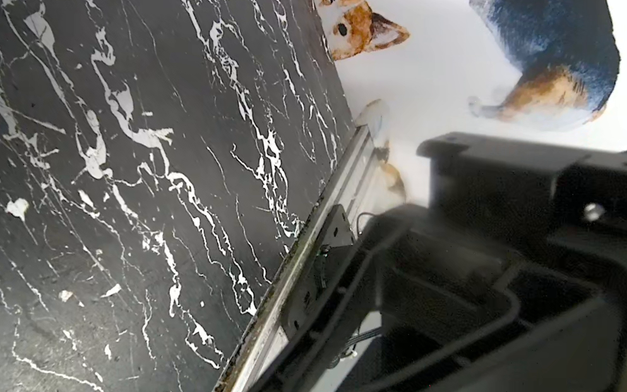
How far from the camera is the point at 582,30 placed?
1.823ft

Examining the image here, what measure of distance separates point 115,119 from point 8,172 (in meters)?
0.08

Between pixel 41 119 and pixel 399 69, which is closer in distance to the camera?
pixel 41 119

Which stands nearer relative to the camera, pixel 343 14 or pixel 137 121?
pixel 137 121

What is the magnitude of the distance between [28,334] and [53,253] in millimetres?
41

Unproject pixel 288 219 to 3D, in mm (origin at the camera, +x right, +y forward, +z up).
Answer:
(-29, 444, -24)

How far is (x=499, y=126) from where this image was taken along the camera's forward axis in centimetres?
63.8

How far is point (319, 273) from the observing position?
0.45 m

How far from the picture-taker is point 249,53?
1.401 ft

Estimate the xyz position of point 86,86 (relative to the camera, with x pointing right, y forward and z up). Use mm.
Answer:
(-141, 253, 63)

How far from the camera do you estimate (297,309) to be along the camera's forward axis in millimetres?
414

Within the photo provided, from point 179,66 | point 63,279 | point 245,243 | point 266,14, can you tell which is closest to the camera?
point 63,279

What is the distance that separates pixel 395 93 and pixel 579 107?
23.5 centimetres

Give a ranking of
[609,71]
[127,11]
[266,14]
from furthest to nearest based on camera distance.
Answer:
[609,71] → [266,14] → [127,11]

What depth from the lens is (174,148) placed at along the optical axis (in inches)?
12.31

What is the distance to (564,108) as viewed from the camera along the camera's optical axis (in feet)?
1.98

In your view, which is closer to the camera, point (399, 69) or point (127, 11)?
point (127, 11)

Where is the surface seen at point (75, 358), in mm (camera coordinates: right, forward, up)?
(-133, 218, -84)

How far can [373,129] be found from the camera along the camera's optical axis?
692mm

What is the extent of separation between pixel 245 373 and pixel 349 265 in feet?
0.84

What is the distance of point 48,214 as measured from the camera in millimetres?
219

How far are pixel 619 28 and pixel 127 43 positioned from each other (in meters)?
0.55

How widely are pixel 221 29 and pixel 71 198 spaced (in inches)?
8.65
